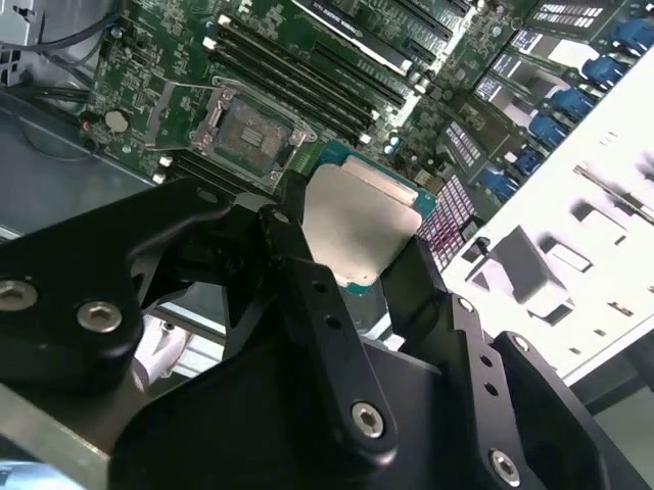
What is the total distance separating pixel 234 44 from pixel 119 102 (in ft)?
0.40

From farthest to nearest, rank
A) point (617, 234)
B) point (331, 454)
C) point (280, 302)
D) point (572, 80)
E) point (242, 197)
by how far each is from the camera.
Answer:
point (617, 234) → point (572, 80) → point (242, 197) → point (280, 302) → point (331, 454)

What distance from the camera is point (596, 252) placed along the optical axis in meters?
0.44

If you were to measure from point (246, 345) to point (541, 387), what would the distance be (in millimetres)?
72

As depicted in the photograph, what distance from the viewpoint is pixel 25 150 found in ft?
1.11

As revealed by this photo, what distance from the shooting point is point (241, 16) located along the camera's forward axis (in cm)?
32.2

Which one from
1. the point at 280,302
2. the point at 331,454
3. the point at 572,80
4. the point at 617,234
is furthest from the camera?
the point at 617,234

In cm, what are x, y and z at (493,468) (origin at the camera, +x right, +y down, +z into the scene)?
(2.7, 3.6, 6.4)

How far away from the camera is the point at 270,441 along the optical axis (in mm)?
61

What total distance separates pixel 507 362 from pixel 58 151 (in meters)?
0.40

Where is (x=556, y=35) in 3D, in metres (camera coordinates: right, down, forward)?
(0.154, -0.138, 0.266)

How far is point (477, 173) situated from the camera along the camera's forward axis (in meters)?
0.27

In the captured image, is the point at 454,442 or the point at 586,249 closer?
the point at 454,442

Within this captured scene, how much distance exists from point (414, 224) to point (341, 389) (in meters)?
0.09

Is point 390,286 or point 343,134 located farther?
point 343,134

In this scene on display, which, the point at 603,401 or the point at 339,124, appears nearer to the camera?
the point at 339,124

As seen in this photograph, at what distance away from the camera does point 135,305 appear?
6.5cm

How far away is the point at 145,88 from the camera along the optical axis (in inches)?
13.98

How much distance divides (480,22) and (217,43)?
0.21 metres

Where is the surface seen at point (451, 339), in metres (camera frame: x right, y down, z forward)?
(0.031, 0.024, 0.101)

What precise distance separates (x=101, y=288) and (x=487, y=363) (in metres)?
0.08

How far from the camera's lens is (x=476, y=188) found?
0.27m

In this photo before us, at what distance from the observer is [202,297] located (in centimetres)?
31.5
